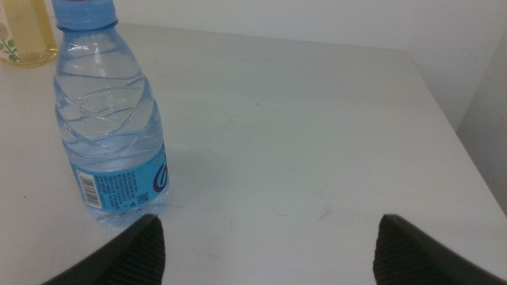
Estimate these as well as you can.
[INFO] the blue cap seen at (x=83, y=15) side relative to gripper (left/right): left
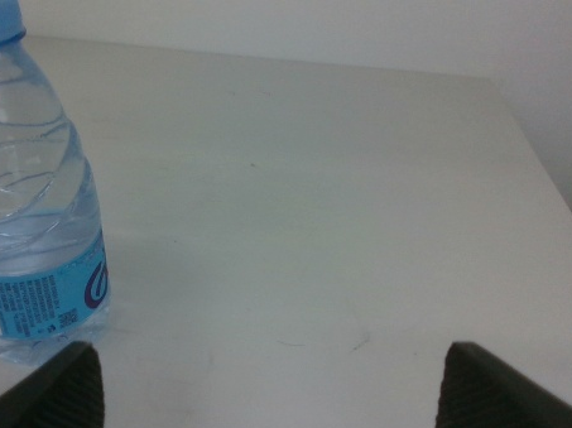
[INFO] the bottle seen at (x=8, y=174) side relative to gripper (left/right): left
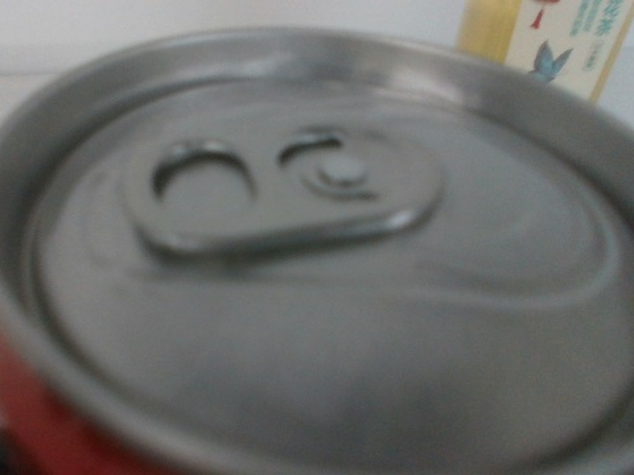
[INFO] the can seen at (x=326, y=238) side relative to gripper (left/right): right
